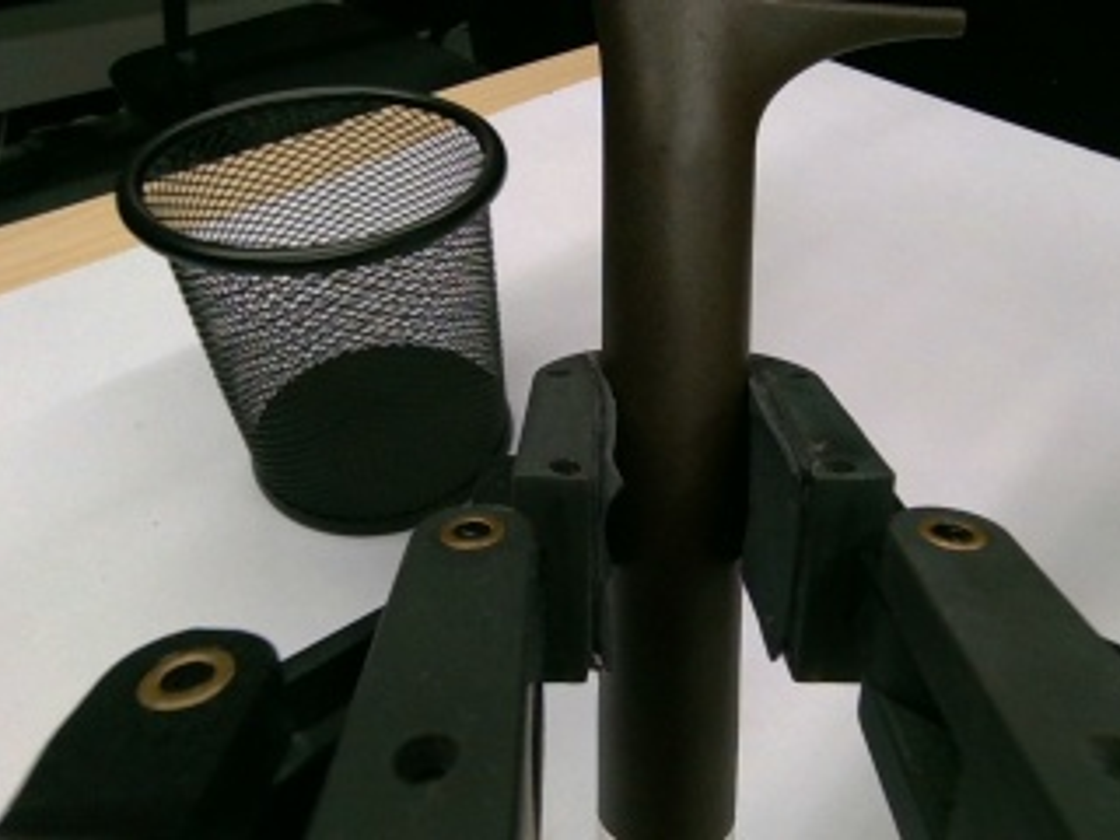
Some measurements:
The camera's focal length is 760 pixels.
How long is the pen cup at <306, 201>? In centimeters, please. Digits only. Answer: 12.3
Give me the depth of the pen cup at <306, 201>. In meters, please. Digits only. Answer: 0.229
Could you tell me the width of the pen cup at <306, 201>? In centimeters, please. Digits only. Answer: 7.3
